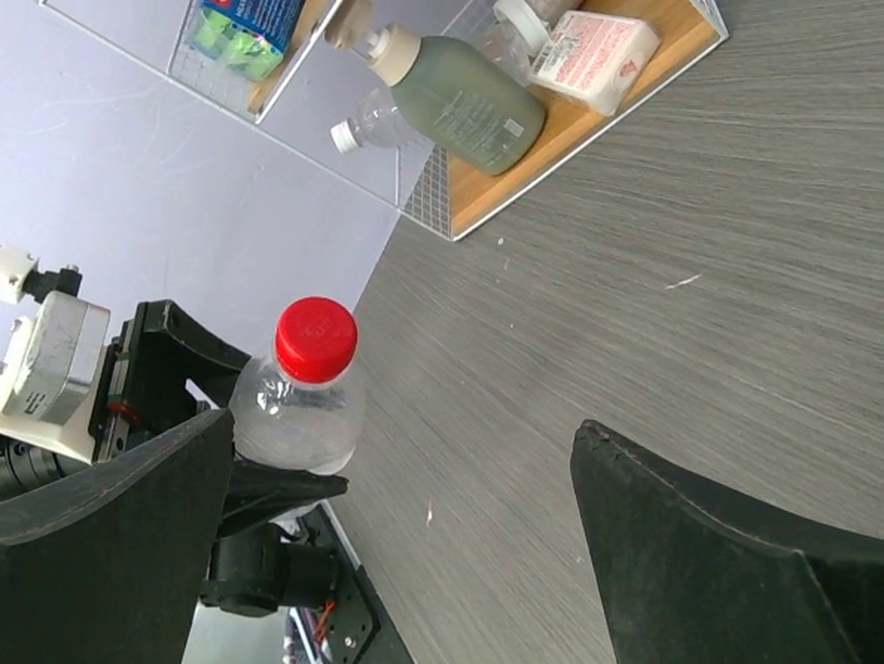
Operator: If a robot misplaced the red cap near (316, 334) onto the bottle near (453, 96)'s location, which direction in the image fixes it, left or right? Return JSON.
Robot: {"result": "left"}
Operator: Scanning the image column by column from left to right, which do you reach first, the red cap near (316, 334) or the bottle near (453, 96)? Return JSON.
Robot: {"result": "the red cap"}
